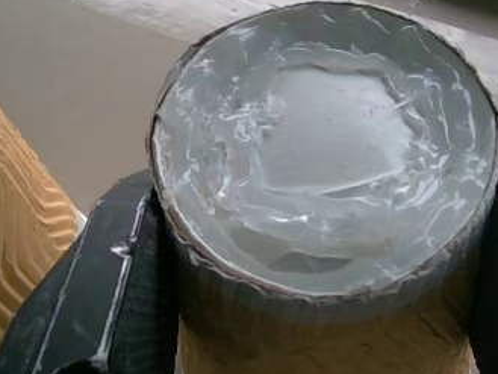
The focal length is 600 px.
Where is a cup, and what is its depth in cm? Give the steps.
Pixel: (324, 144)
Endpoints: (174, 239), (477, 239)
Span in the image = 477 - 174 = 303 px
True span ≈ 3.8 cm
Distance from the camera = focal length × true span / span in the image = 600 × 3.8 / 303 = 7.5 cm
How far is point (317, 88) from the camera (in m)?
0.089
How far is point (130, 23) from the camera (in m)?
0.235
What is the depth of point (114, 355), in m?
0.061
